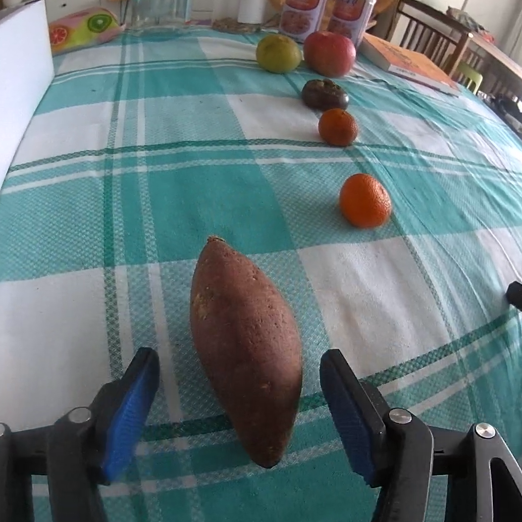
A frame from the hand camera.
Going straight from the green fruit near (276, 51) to the smaller mandarin near (366, 204) covers 22.0 centimetres.
The width of the sweet potato near (245, 334) is 3.7 centimetres.
